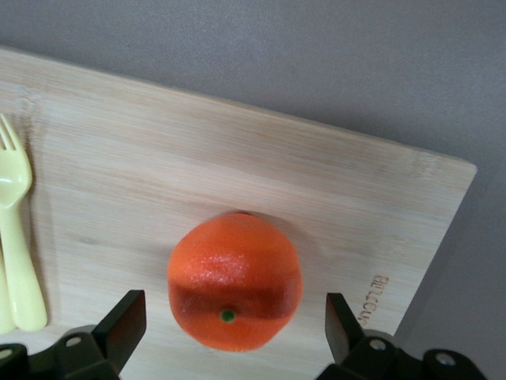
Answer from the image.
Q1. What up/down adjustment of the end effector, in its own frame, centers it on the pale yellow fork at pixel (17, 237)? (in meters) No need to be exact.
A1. 0.03 meters up

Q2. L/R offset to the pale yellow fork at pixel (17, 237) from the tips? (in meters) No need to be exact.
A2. 0.14 meters to the left

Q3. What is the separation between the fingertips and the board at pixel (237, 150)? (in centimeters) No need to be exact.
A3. approx. 9 centimeters

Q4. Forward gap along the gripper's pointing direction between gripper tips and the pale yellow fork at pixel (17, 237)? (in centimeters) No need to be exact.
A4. approx. 4 centimeters

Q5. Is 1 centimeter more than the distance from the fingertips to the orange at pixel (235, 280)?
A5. no

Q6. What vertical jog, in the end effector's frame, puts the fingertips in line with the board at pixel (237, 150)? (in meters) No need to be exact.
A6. 0.09 meters up

